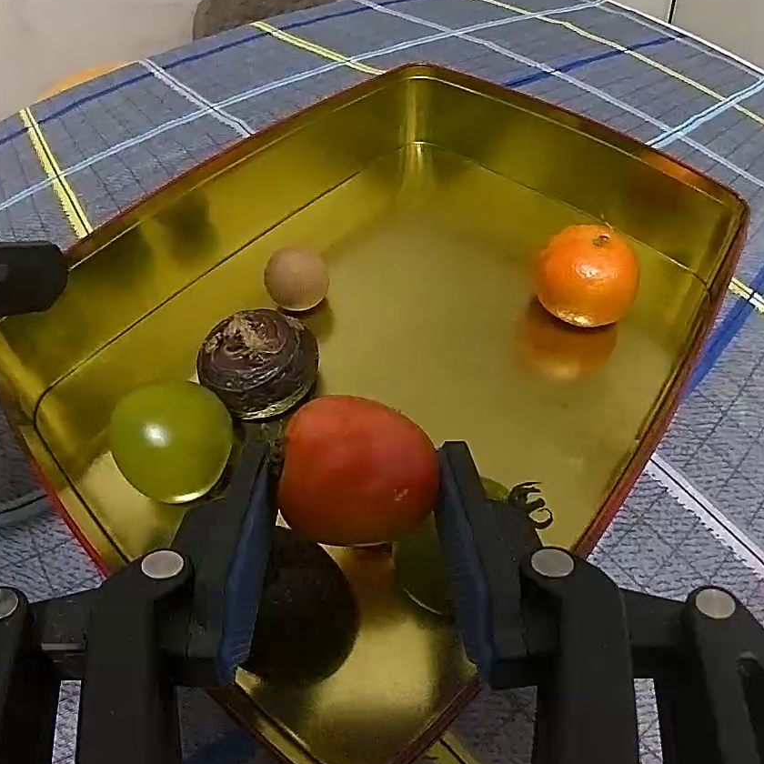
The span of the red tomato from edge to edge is 3.0 centimeters.
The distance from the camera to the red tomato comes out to 10.0 centimeters.
